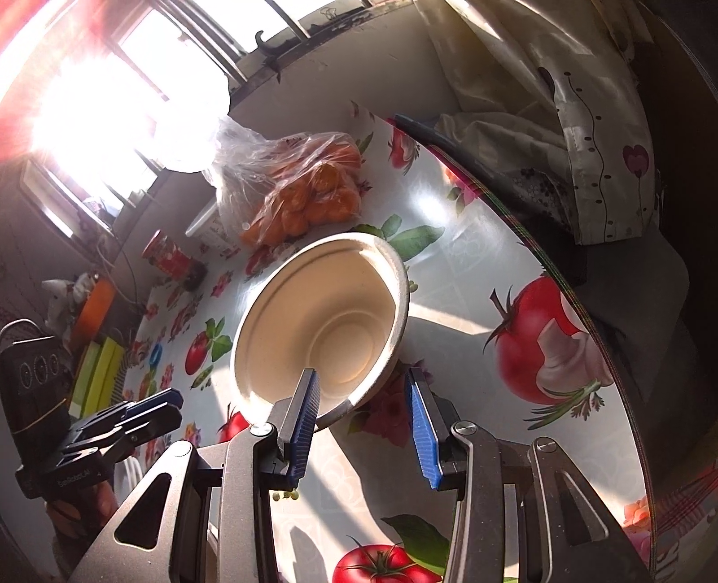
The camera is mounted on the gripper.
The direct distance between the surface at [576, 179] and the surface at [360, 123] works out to 35.3 cm.
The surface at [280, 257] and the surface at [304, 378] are 24.9 cm apart.
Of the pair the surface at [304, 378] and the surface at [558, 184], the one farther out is the surface at [558, 184].
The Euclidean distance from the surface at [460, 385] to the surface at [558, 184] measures 34.6 cm.
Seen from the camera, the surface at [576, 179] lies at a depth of 23.7 cm.
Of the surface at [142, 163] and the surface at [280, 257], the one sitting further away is the surface at [142, 163].
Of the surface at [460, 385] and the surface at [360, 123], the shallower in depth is the surface at [460, 385].
